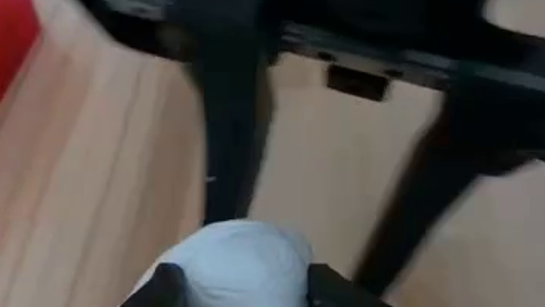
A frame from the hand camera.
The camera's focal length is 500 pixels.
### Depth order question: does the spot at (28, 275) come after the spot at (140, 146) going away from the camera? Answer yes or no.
no

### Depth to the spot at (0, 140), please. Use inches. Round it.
13 in

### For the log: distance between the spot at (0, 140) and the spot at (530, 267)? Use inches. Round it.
13 in

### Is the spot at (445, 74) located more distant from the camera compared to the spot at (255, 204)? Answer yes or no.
no

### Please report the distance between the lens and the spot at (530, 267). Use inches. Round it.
9 in

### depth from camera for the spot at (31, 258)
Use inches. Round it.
11 in

